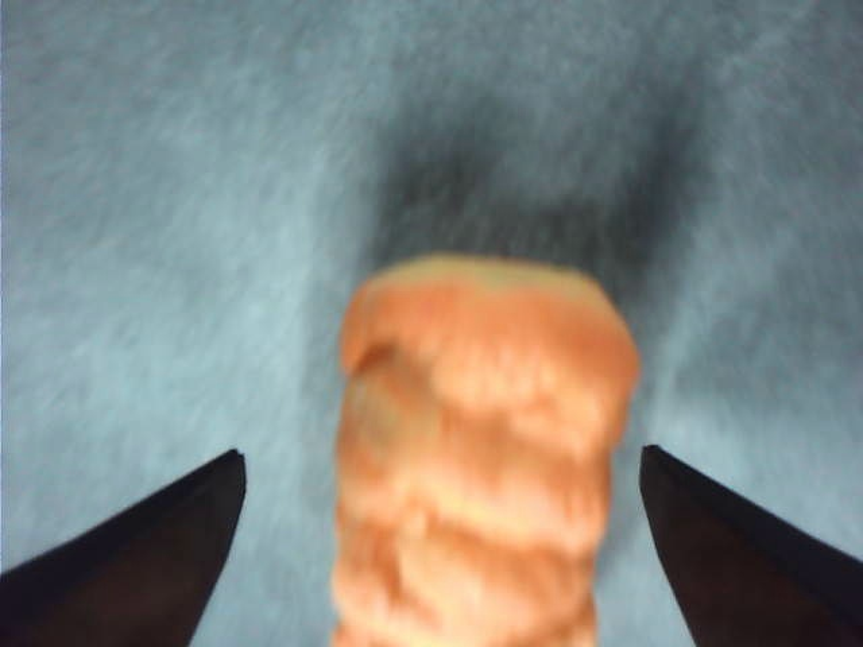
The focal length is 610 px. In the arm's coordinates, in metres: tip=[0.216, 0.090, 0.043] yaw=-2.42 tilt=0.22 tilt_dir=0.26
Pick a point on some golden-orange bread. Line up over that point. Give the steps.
Golden-orange bread: pixel (492, 370)
Going straight down, the gripper lands at: (447, 467)
Gap right in the picture ≈ 0.010 m
Gap up in the picture ≈ 0.026 m
Picture right, in the arm's axes = (cos(yaw), sin(yaw)) = (cos(-2.42), sin(-2.42)) = (-0.751, -0.661)
Picture up, in the arm's axes = (-sin(yaw), cos(yaw)) = (0.661, -0.751)
Move = gap right × picture right + gap up × picture up = 0.010 × (-0.751, -0.661) + 0.026 × (0.661, -0.751) = (0.010, -0.026) m
Goal = tip + move = (0.216, 0.090) + (0.010, -0.026) = (0.226, 0.064) m
Length of the move = √(0.010² + (-0.026)²) = 0.028 m
Lined up to begin with (within 0.02 m)? 0.028 ≥ 0.02, so no
